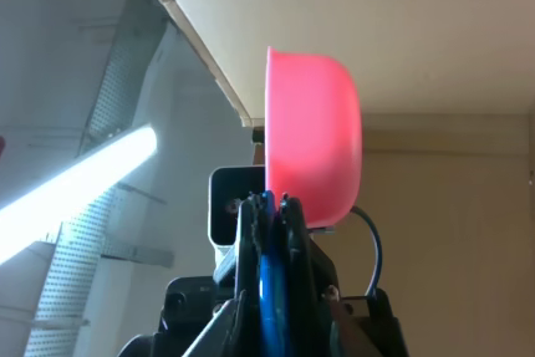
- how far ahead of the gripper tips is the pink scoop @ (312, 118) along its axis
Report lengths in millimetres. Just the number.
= 53
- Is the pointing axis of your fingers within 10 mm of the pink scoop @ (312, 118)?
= no
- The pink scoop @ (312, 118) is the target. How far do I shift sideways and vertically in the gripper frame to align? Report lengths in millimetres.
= 9 right; 32 up
